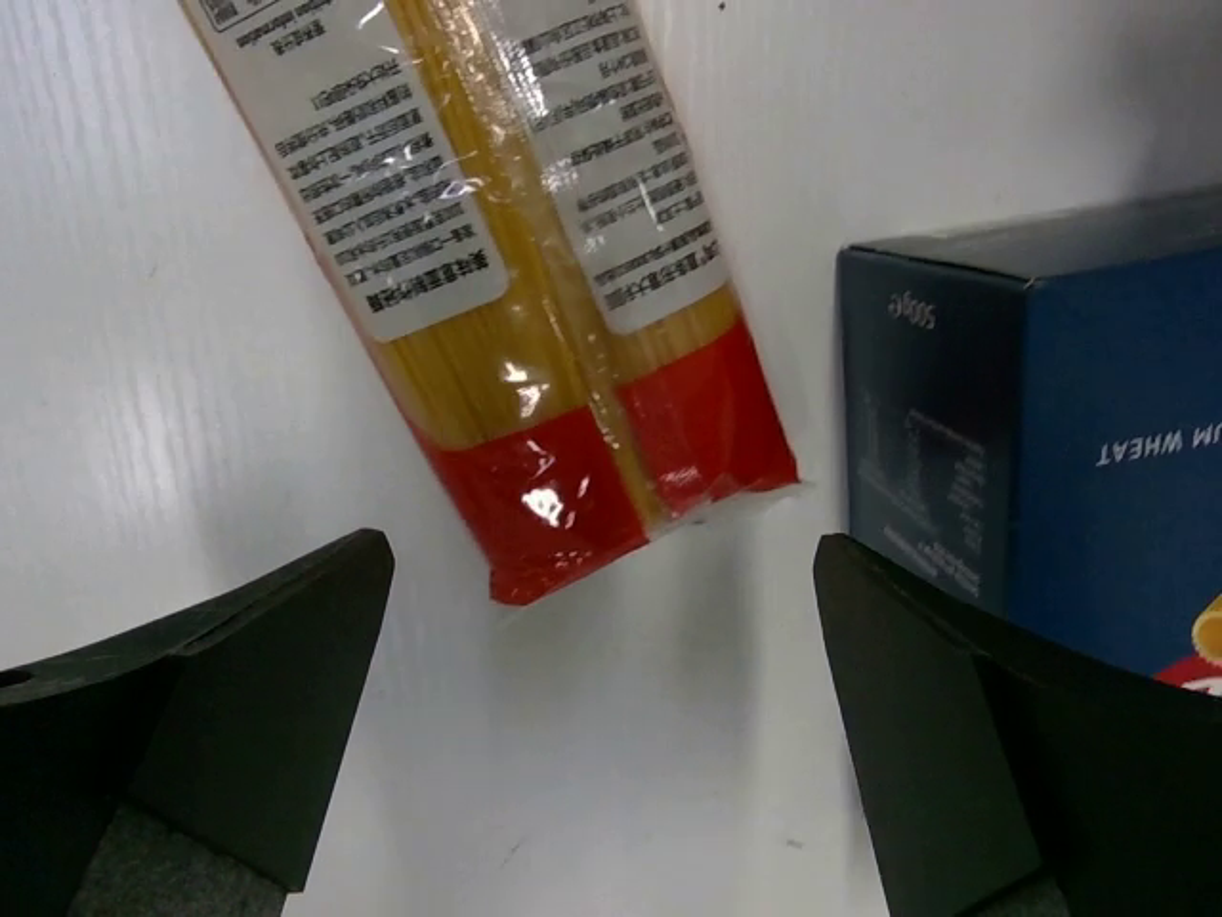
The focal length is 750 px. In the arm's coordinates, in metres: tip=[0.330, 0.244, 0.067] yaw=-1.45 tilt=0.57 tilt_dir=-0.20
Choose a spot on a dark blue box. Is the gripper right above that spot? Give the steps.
Dark blue box: pixel (1070, 440)
Where the gripper would land: (582, 501)
Offset right in the image ≈ 0.082 m
Offset up in the image ≈ 0.026 m
Image right, in the arm's axes = (cos(yaw), sin(yaw)) = (cos(-1.45), sin(-1.45)) = (0.121, -0.993)
Image up, in the arm's axes = (-sin(yaw), cos(yaw)) = (0.993, 0.121)
Move = offset right * image right + offset up * image up = 0.082 * (0.121, -0.993) + 0.026 * (0.993, 0.121) = (0.036, -0.078) m
Target = tip + move = (0.330, 0.244) + (0.036, -0.078) = (0.366, 0.166) m
Length of the move = sqrt(0.036^2 + (-0.078)^2) = 0.086 m
Lined up (within 0.02 m)? 0.086 >= 0.02, so no
